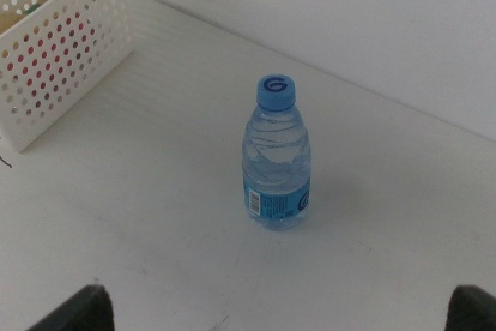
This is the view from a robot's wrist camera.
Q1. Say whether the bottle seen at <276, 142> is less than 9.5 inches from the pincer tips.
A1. No.

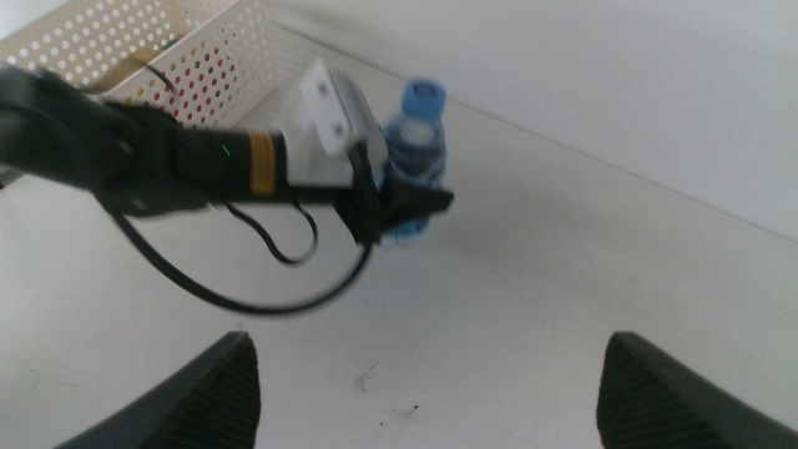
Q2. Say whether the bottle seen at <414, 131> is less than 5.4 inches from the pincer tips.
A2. No.

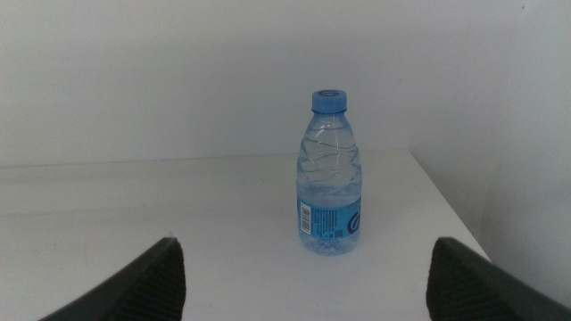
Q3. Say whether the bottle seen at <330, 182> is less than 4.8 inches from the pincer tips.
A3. No.

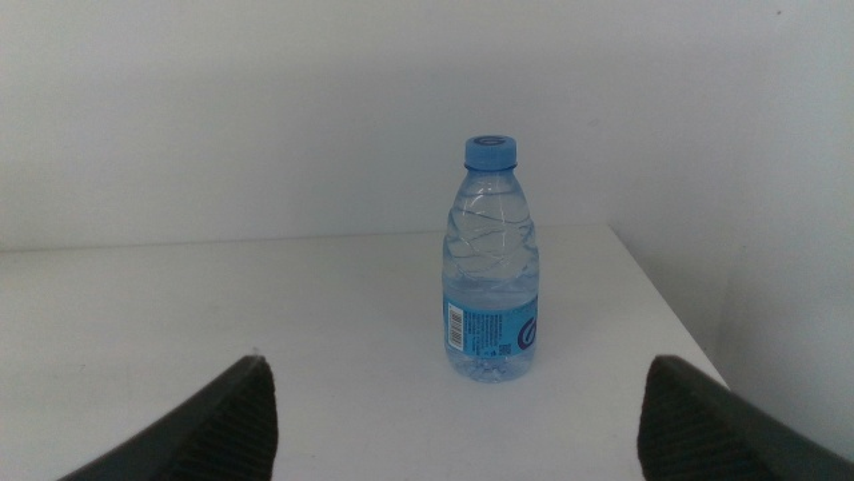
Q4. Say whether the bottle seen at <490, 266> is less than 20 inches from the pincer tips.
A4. Yes.

